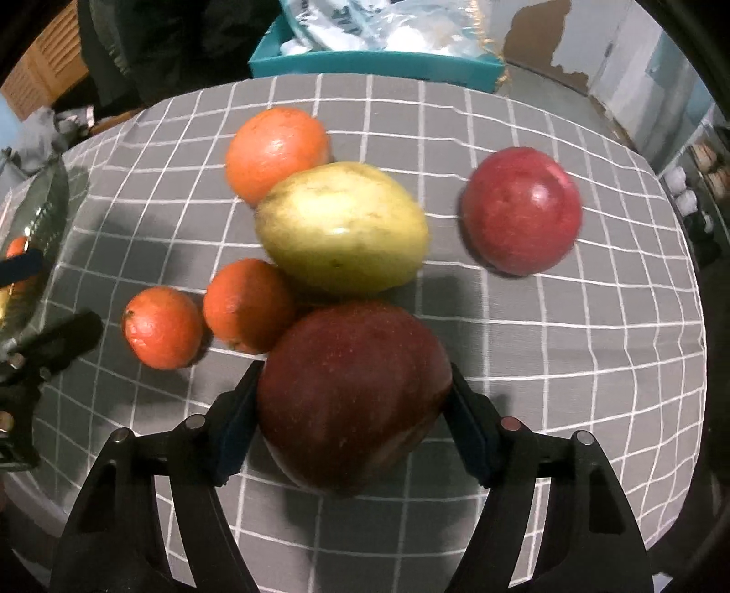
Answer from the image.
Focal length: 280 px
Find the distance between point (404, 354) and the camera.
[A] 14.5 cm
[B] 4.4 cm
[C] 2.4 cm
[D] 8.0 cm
D
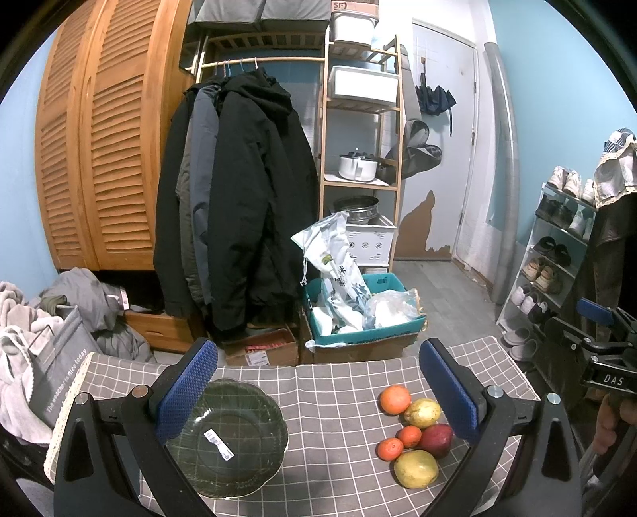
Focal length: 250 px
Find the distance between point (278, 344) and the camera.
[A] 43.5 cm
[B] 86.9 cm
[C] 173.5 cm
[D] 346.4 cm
B
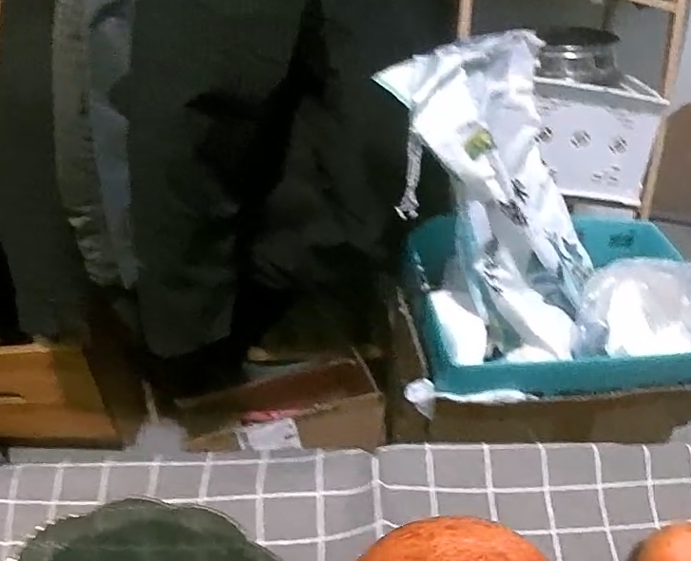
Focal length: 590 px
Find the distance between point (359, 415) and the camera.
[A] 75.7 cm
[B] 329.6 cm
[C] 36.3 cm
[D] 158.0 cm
A
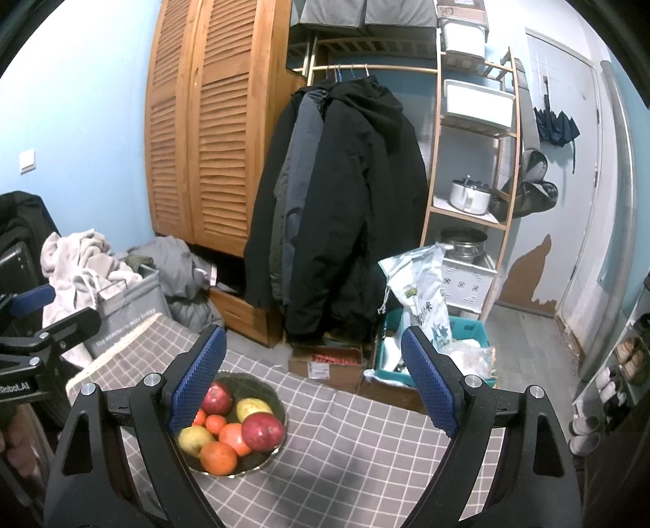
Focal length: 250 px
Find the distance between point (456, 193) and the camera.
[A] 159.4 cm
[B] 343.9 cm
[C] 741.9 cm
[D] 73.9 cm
D
